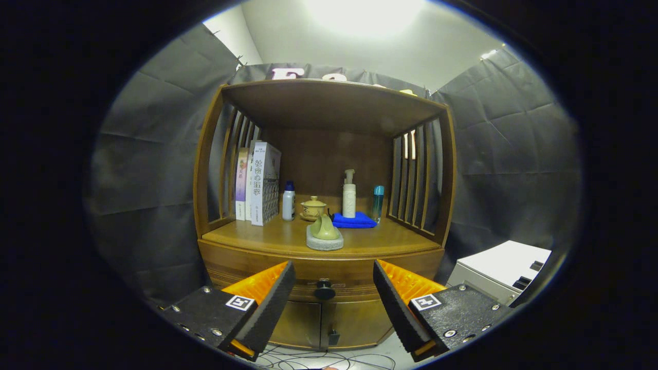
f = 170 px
How far into the scene is the blue cloth at pixel (x=353, y=221), counting from the camera (cm)? Roughly is fine. Say it as you would aloud. forty-eight centimetres
Is the drawer at pixel (x=329, y=272) nearer to the camera than the pump bottle at pixel (x=349, y=195), or the other way round? the drawer
At what distance from the camera does the spot at pixel (x=300, y=217) appear (cm)? Roughly is fine. Say it as you would aloud. fifty-seven centimetres
The small bottle at pixel (x=289, y=201): how much farther than the spot at pixel (x=235, y=176) (cm)? Roughly is fine. Say it as you would aloud. seven centimetres
Which object has the greater depth, the lidded cup at pixel (x=313, y=208) or the countertop at pixel (x=267, y=238)? the lidded cup
So how much further back is the spot at pixel (x=365, y=209) than the spot at pixel (x=345, y=280), then (cm)? Roughly is fine. Say it as you would aloud. thirty-seven centimetres
In this picture, how far from the camera is the spot at pixel (x=295, y=237) (cm)? Roughly is fine. Say it as you would aloud. thirty-six centimetres
How far is the small bottle at pixel (x=289, y=201) located from the countertop at pixel (x=267, y=238) (cm)? Roughly is fine. Say it as you would aloud. eighteen centimetres
